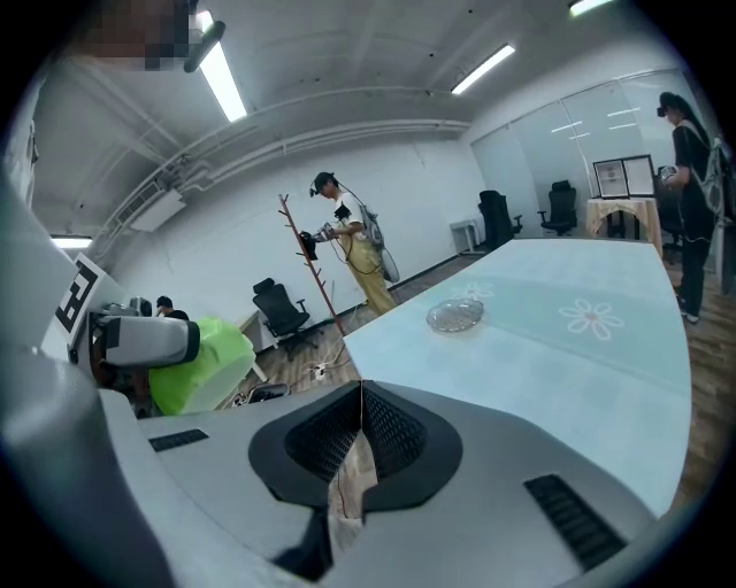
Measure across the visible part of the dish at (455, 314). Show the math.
Actual size ≈ 16.3 cm
Opposite edges: (426, 318), (484, 312)
Size in pixels = √((484 − 426)² + (318 − 312)²) = 58 px
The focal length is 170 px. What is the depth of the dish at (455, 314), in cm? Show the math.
Distance = focal length × actual size ÷ size in pixels = 170 × 16.3 ÷ 58 = 47.8 cm
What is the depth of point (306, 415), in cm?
6.5
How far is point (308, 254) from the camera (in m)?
1.524
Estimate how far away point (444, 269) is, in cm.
324.2
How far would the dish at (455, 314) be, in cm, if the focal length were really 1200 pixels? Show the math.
Distance = focal length × actual size ÷ size in pixels = 1200 × 16.3 ÷ 58 = 337.2 cm
